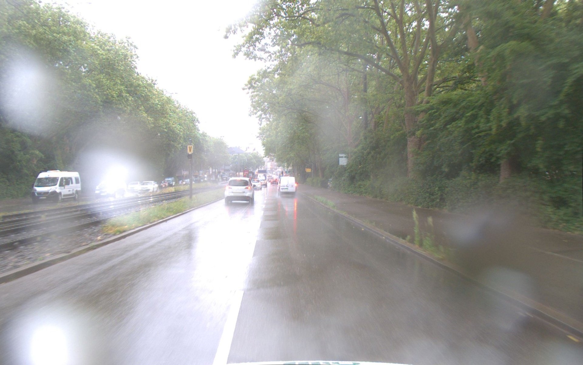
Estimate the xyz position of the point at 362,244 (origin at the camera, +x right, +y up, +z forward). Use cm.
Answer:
(160, -150, 1187)

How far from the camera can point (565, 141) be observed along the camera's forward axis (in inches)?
489

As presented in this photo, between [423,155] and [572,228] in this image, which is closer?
[572,228]

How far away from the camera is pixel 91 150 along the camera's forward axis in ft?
231

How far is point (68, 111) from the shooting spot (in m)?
49.2

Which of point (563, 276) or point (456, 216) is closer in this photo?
point (563, 276)

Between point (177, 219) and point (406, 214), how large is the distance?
892cm

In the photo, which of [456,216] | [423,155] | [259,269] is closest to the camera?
[259,269]

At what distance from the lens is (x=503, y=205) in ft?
52.5

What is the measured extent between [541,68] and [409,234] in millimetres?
5230

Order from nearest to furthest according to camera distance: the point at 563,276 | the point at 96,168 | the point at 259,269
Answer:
the point at 563,276, the point at 259,269, the point at 96,168

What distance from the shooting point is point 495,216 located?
648 inches

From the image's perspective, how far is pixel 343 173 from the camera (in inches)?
1907

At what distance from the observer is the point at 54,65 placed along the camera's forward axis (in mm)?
44798

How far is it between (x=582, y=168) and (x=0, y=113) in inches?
1703

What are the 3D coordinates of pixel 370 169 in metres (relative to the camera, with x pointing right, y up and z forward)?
(5.48, 0.72, 36.38)

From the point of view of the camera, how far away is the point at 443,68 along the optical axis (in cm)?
2776

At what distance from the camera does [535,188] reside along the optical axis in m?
14.0

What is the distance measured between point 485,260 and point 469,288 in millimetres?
2039

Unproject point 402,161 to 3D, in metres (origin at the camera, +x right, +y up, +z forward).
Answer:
(6.47, 1.03, 29.99)

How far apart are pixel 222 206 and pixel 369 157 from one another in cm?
1189

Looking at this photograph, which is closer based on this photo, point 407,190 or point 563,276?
point 563,276

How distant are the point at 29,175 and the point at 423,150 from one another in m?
41.4
